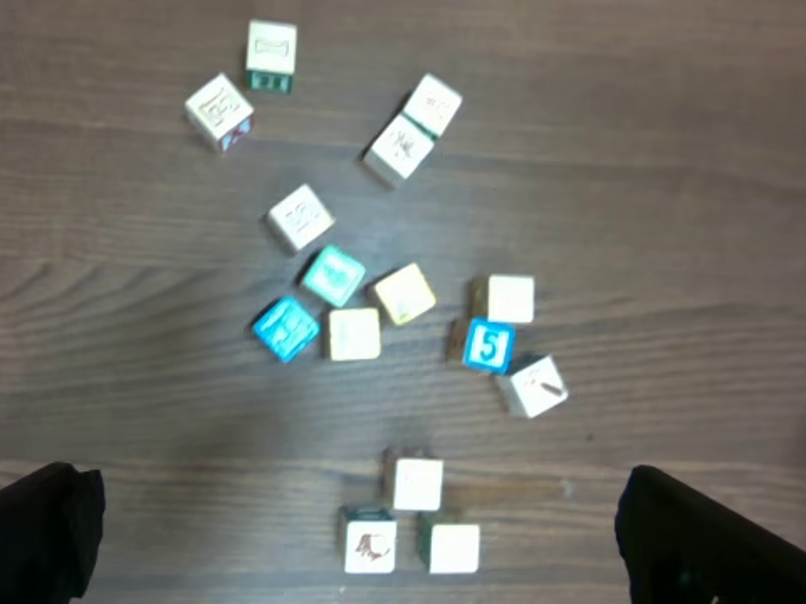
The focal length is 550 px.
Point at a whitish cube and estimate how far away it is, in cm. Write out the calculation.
Location: (298, 218)
Endpoints: (279, 234), (319, 203)
Apparent size = √((319 - 279)² + (234 - 203)²) = 51 px
True size ≈ 3.1 cm
Distance = focal length × true size / apparent size = 550 × 3.1 / 51 = 33.4 cm
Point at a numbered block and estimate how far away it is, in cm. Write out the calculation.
Location: (272, 36)
Endpoints: (246, 54), (295, 58)
Apparent size = √((295 - 246)² + (58 - 54)²) = 49 px
True size ≈ 3.0 cm
Distance = focal length × true size / apparent size = 550 × 3.0 / 49 = 33.7 cm
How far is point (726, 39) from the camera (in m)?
0.422
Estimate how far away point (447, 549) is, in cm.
33.7
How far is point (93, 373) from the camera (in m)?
0.340
